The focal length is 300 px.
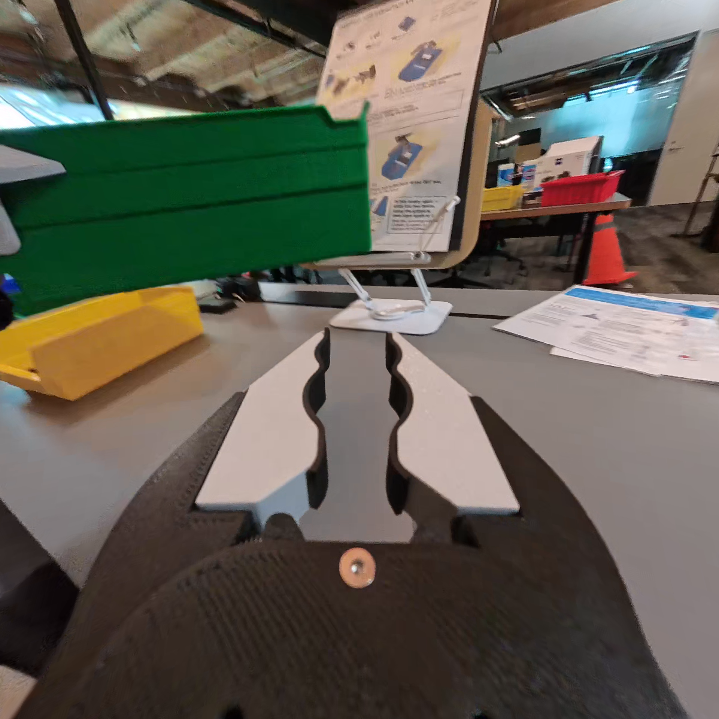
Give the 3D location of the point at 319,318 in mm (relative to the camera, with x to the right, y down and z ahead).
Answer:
(-89, -91, 670)

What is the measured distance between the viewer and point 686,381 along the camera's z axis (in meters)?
0.34

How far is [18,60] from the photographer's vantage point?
166.64 inches

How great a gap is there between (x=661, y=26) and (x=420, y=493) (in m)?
7.98

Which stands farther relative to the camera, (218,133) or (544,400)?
(544,400)

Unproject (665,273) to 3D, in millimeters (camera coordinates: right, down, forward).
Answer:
(2656, -742, 2617)

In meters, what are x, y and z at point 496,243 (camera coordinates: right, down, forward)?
(1.087, -0.918, 2.390)

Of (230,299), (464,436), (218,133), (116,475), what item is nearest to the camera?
(464,436)

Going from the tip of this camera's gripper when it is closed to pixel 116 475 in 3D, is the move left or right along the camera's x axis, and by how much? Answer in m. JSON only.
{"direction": "left", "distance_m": 0.262}

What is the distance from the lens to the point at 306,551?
52 mm

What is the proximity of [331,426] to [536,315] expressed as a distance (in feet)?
1.40

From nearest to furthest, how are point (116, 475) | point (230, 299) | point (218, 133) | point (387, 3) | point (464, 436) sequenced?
point (464, 436)
point (218, 133)
point (116, 475)
point (387, 3)
point (230, 299)

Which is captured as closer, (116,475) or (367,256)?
(116,475)

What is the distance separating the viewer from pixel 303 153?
0.724 ft

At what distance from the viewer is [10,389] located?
0.54 meters

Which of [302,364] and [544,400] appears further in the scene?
[544,400]

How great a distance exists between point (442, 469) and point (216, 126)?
25.2 centimetres

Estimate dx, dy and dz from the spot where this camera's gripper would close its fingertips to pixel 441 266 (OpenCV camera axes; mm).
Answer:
(125, -128, 307)

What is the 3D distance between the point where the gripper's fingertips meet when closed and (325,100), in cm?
59.5

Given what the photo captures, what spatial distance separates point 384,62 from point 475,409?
2.124ft

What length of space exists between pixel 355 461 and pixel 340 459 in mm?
16

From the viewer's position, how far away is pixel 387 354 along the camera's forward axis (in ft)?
0.42

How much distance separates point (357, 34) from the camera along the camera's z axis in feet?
1.75

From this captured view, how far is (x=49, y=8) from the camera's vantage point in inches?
147.83

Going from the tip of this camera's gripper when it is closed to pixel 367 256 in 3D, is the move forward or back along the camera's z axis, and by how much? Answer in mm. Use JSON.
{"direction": "forward", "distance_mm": 333}

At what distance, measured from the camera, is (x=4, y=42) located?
162.00 inches
